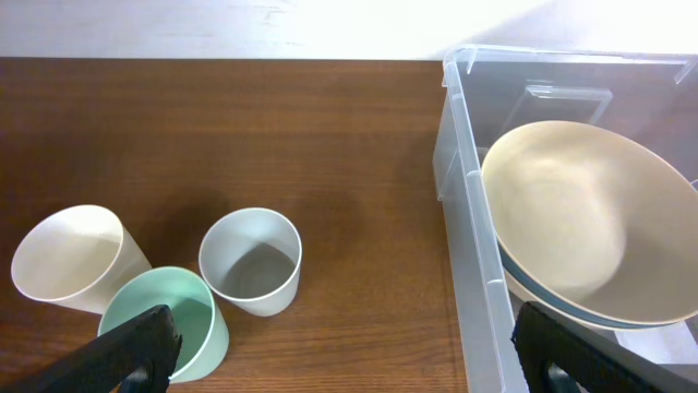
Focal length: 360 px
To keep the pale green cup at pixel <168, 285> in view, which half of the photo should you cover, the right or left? Right.
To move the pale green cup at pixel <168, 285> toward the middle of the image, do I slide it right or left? Right.
